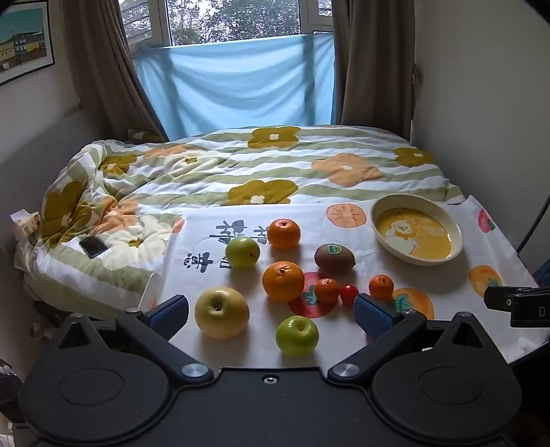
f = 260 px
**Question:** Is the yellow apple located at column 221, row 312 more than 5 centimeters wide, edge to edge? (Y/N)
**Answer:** Y.

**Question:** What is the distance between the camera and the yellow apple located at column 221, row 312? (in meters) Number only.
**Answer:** 0.300

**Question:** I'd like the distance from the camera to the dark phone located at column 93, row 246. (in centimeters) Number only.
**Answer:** 76.5

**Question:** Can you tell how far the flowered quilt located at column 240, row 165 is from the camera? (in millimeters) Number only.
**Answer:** 1104

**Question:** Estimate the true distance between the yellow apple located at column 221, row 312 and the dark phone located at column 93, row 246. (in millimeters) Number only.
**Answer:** 745

